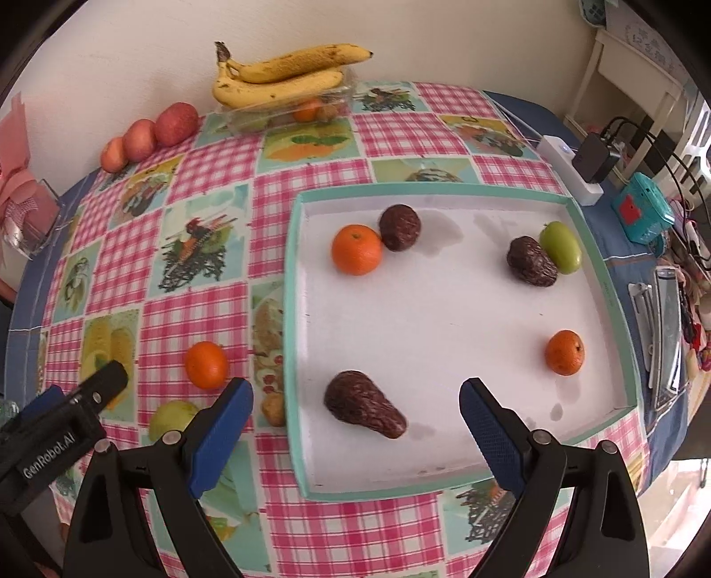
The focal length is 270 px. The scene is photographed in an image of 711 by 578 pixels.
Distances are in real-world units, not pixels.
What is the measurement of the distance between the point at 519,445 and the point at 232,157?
363 mm

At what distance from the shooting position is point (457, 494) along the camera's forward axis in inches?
5.77

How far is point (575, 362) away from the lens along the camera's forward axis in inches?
5.91

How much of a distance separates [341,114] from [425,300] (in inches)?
10.62

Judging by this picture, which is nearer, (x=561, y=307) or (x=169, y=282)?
(x=561, y=307)

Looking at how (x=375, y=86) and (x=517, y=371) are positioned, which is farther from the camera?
(x=375, y=86)

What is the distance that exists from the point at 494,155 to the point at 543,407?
10.72 inches

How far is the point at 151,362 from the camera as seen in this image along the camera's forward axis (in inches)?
7.44

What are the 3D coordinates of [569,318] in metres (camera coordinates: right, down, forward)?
(0.193, 0.011, 0.188)

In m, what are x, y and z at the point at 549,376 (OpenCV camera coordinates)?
(0.155, 0.057, 0.172)

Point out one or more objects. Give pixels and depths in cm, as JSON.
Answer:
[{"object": "tray", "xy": [293, 311], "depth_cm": 17.8}]

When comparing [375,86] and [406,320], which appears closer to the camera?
[406,320]

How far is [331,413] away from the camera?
156 millimetres

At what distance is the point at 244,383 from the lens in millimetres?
105

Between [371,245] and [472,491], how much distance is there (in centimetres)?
19.1

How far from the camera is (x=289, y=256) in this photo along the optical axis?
0.615 ft

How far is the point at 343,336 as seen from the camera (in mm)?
191

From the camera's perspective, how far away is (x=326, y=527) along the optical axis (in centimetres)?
14.1
